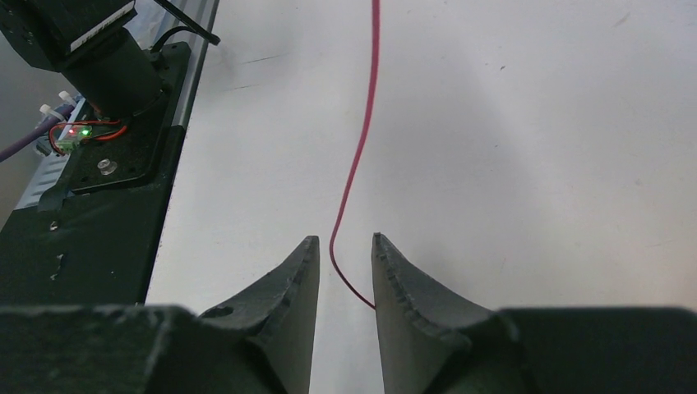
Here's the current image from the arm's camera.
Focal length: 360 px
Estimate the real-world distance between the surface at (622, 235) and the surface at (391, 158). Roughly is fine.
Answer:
Estimated: 14 centimeters.
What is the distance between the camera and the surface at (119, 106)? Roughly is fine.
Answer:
The depth is 30 centimeters.
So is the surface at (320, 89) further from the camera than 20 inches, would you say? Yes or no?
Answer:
no
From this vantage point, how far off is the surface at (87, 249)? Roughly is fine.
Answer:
That's 24 centimeters.
